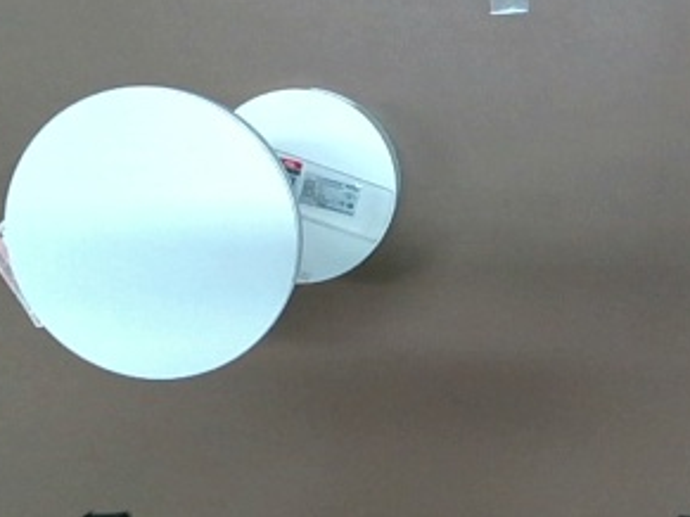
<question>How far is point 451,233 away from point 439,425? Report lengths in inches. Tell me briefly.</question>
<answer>Going straight from point 451,233 to point 439,425 covers 5.0 inches.</answer>
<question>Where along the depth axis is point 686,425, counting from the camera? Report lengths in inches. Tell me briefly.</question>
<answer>The camera is separated from point 686,425 by 23.2 inches.</answer>
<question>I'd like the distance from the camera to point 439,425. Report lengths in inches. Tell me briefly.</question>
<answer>The distance from the camera to point 439,425 is 23.9 inches.</answer>
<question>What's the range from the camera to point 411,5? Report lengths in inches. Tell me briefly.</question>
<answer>The estimated depth of point 411,5 from the camera is 21.9 inches.</answer>
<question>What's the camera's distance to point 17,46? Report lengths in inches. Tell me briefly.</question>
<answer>Point 17,46 lies at roughly 23.1 inches from the camera.</answer>
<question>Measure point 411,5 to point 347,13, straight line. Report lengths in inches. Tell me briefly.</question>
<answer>Going straight from point 411,5 to point 347,13 covers 1.6 inches.</answer>
